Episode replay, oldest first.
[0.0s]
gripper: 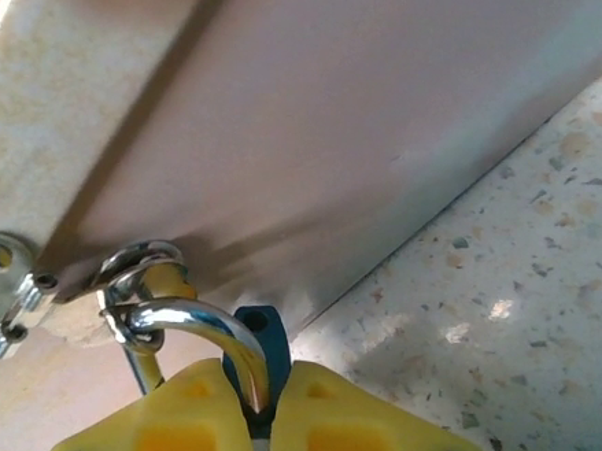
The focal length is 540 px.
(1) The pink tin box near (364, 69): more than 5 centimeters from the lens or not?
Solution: yes
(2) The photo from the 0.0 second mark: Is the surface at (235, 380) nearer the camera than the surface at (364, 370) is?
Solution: yes
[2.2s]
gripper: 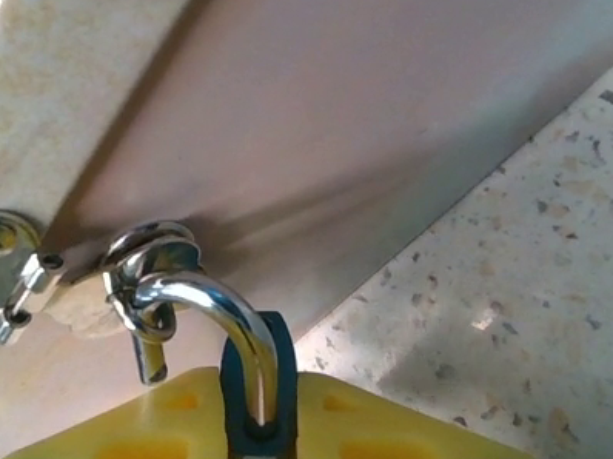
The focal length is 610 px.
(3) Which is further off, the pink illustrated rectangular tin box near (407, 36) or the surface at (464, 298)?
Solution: surface at (464, 298)
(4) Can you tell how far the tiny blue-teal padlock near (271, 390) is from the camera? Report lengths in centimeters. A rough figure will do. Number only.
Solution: 8
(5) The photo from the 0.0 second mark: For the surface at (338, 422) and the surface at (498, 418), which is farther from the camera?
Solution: surface at (498, 418)
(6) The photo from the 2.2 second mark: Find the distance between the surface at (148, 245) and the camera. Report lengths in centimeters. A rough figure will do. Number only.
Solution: 7
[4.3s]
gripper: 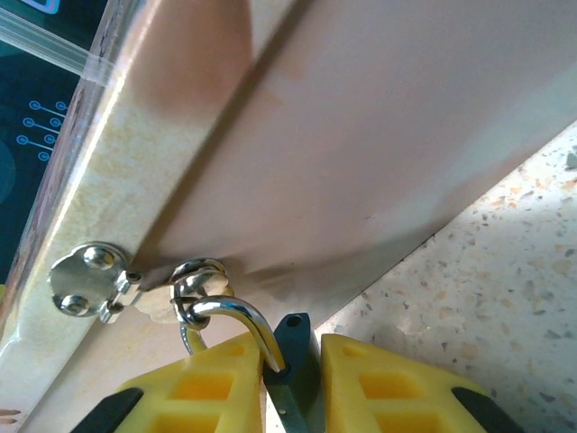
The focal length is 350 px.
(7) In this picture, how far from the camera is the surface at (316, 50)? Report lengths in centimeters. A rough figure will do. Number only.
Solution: 6
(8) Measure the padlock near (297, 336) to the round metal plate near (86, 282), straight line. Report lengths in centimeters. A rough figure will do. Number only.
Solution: 5
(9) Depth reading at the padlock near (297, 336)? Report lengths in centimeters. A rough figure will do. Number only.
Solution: 9
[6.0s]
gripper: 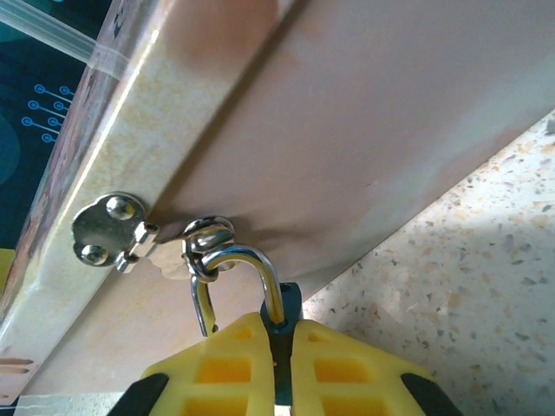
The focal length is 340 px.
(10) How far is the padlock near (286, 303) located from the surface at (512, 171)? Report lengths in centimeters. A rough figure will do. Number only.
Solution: 7
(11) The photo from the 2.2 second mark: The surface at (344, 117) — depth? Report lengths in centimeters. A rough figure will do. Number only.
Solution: 8
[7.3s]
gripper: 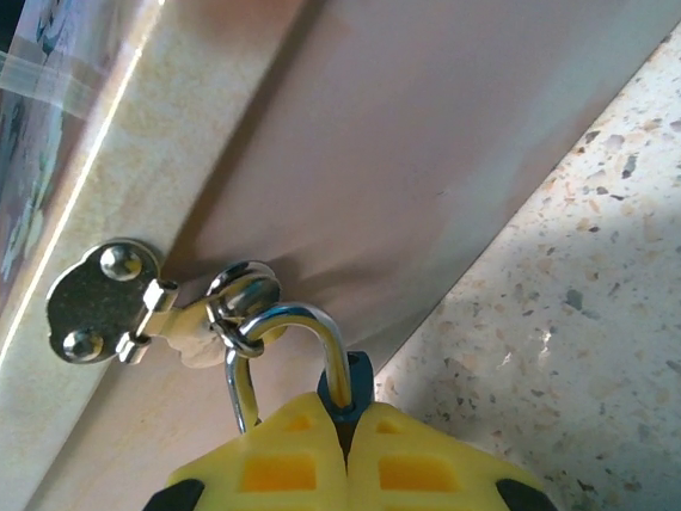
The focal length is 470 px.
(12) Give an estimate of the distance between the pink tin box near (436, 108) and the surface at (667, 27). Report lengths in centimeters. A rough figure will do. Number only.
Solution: 5
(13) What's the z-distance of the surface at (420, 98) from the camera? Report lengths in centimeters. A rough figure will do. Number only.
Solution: 8
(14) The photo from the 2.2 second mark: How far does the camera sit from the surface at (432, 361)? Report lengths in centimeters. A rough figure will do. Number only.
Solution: 11
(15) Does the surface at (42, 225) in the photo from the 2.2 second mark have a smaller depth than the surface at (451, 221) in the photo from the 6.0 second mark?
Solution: yes
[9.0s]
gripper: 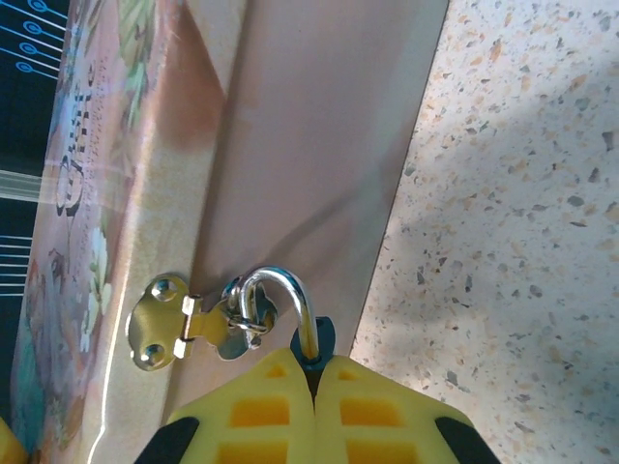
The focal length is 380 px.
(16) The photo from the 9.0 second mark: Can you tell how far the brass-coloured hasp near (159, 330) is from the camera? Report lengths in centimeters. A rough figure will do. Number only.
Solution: 9
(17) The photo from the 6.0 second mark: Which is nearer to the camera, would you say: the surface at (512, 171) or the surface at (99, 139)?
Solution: surface at (99, 139)
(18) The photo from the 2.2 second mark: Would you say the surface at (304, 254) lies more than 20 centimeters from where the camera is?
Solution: no
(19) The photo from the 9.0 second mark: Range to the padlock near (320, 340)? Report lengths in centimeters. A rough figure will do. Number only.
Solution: 9
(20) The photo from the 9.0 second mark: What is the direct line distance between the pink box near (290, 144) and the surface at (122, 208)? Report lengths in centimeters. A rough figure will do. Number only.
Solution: 4
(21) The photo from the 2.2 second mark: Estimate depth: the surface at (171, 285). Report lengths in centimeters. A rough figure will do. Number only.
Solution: 7
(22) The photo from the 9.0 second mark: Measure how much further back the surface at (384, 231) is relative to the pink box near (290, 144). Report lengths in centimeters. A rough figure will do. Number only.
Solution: 4
